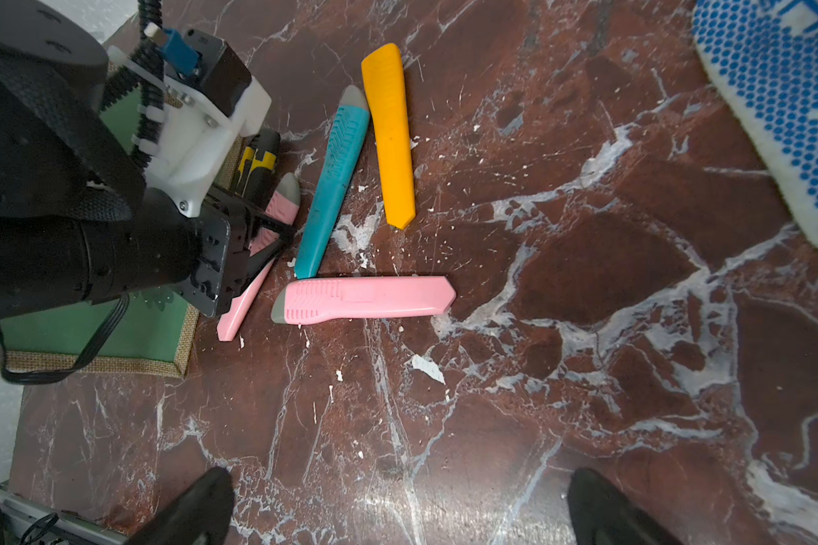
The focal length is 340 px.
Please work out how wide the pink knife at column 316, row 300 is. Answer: 1.1 in
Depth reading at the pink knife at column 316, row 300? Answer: 10.6 in
